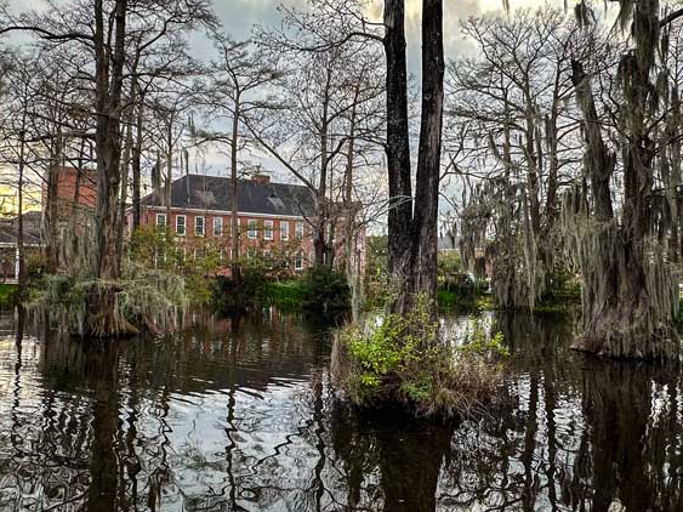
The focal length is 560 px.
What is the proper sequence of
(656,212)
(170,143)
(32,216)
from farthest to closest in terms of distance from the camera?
(32,216) > (170,143) > (656,212)

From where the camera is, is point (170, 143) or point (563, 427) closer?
point (563, 427)

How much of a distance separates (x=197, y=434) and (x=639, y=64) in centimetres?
1022

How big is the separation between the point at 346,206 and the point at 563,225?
697 cm

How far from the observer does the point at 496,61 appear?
867 inches

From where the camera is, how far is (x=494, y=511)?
14.1 ft

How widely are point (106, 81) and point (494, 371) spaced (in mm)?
11568

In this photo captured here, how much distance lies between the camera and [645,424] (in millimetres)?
6948

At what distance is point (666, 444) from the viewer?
608 centimetres

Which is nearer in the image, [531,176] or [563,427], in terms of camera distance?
[563,427]

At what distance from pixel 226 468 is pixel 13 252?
36825 millimetres

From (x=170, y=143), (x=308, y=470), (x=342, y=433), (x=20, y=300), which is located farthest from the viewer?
(x=20, y=300)

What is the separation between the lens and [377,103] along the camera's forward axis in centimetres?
2587

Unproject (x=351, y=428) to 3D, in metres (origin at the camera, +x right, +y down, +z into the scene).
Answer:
(0.12, 2.02, 6.54)

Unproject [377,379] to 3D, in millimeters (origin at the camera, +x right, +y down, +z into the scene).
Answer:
(444, 1474, 6712)

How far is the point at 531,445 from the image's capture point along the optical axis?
238 inches

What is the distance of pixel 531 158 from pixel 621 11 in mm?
8444

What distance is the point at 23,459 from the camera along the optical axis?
203 inches

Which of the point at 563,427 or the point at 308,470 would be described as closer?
the point at 308,470

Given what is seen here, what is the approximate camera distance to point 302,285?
24169 millimetres

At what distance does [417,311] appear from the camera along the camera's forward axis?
22.4 ft

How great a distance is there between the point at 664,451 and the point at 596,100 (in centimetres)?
950

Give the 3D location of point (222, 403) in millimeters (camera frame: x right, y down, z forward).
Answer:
(-1624, 2031, 7737)
